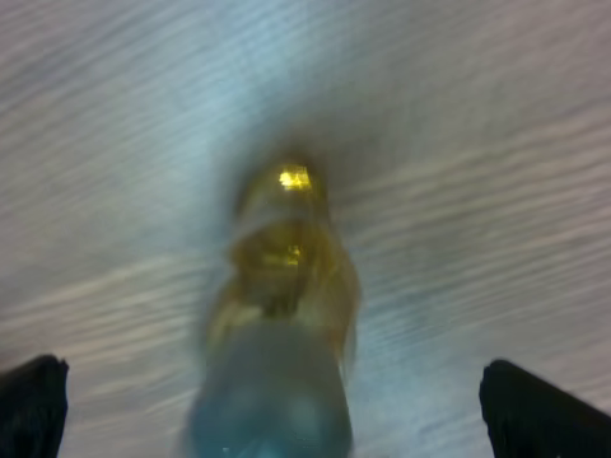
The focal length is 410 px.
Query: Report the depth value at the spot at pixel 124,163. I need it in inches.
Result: 8.9 inches
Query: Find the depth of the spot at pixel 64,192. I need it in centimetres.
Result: 22.8 centimetres
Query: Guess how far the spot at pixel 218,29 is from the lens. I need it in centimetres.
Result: 20.9 centimetres
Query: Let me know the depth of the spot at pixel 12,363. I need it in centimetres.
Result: 25.4 centimetres
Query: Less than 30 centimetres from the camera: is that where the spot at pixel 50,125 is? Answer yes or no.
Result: Yes
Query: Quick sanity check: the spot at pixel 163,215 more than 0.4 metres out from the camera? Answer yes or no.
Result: No
